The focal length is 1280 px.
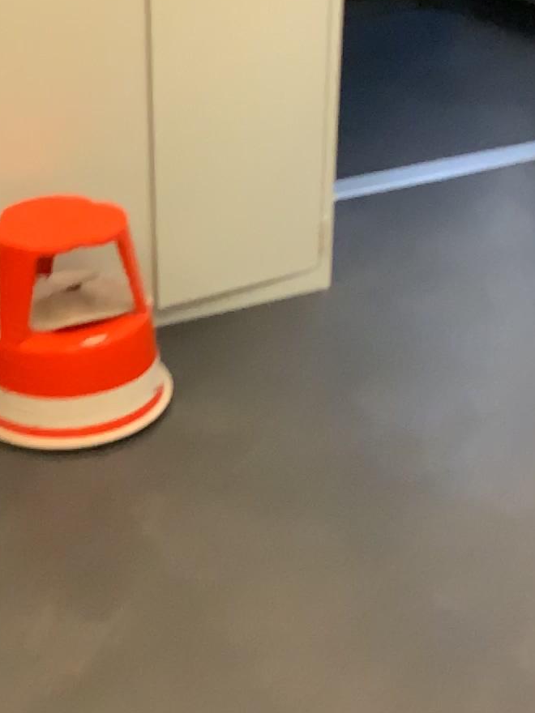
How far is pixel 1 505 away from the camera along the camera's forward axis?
248cm

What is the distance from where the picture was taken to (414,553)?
2.36 m

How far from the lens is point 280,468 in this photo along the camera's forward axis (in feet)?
8.51

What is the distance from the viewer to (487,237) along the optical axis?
142 inches

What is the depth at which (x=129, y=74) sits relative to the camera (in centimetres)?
280

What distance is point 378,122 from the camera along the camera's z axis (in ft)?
14.3

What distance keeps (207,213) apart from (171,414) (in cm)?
55

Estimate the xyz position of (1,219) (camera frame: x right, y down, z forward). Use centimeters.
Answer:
(-54, -28, 255)

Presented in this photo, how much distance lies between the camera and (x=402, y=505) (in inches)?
98.0

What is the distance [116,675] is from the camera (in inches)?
81.6

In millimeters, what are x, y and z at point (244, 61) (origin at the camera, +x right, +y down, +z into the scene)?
(-53, -681, 2911)

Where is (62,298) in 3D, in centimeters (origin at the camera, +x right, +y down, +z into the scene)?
(-43, -12, 267)

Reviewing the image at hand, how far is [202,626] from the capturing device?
85.9 inches
